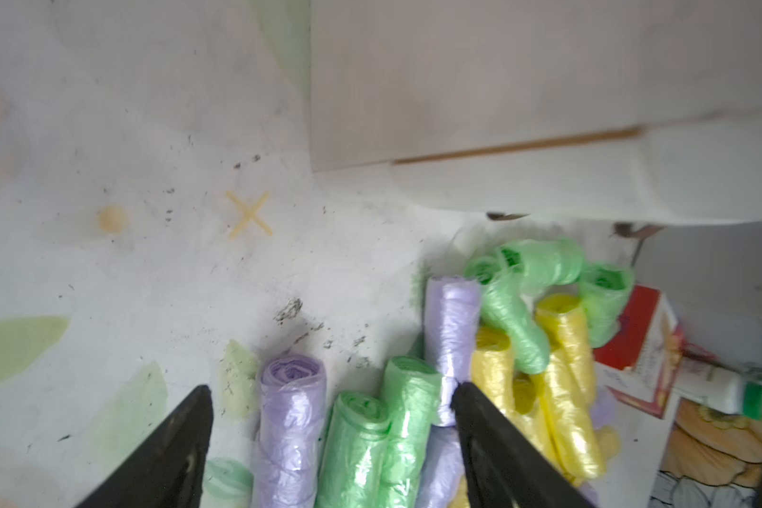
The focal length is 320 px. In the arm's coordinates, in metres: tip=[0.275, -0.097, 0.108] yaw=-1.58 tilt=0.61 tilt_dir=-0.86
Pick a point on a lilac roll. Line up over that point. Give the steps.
Lilac roll: pixel (293, 376)
Where the gripper would land: (260, 308)
Offset right in the image ≈ 0.014 m
Offset up in the image ≈ -0.036 m
Image right, in the arm's axes = (cos(yaw), sin(yaw)) = (cos(-1.58), sin(-1.58)) = (-0.009, -1.000)
Image up, in the arm's axes = (-sin(yaw), cos(yaw)) = (1.000, -0.009)
Move = offset right * image right + offset up * image up = 0.014 * (-0.009, -1.000) + (-0.036) * (1.000, -0.009) = (-0.036, -0.014) m
New position = tip + move = (0.275, -0.097) + (-0.036, -0.014) = (0.239, -0.111) m
Distance to move = sqrt((-0.036)^2 + (-0.014)^2) = 0.039 m
Already lined up (within 0.02 m)? 0.039 >= 0.02, so no
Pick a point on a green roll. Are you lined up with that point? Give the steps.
Green roll: pixel (606, 281)
Where the gripper would land: (260, 308)
Offset right in the image ≈ 0.314 m
Offset up in the image ≈ -0.018 m (measured parallel to the ground, though from here the point appears above the landing spot)
Image right, in the arm's axes = (cos(yaw), sin(yaw)) = (cos(-1.58), sin(-1.58)) = (-0.009, -1.000)
Image up, in the arm's axes = (-sin(yaw), cos(yaw)) = (1.000, -0.009)
Move = offset right * image right + offset up * image up = 0.314 * (-0.009, -1.000) + (-0.018) * (1.000, -0.009) = (-0.021, -0.314) m
New position = tip + move = (0.275, -0.097) + (-0.021, -0.314) = (0.254, -0.411) m
Distance to move = sqrt((-0.021)^2 + (-0.314)^2) = 0.315 m
Lined up (within 0.02 m)? 0.315 >= 0.02, so no
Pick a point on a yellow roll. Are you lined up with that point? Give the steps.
Yellow roll: pixel (565, 409)
Where the gripper would land: (260, 308)
Offset right in the image ≈ 0.263 m
Offset up in the image ≈ -0.123 m
Image right, in the arm's axes = (cos(yaw), sin(yaw)) = (cos(-1.58), sin(-1.58)) = (-0.009, -1.000)
Image up, in the arm's axes = (-sin(yaw), cos(yaw)) = (1.000, -0.009)
Move = offset right * image right + offset up * image up = 0.263 * (-0.009, -1.000) + (-0.123) * (1.000, -0.009) = (-0.125, -0.262) m
New position = tip + move = (0.275, -0.097) + (-0.125, -0.262) = (0.150, -0.359) m
Distance to move = sqrt((-0.125)^2 + (-0.262)^2) = 0.290 m
Lined up (within 0.02 m)? 0.290 >= 0.02, so no
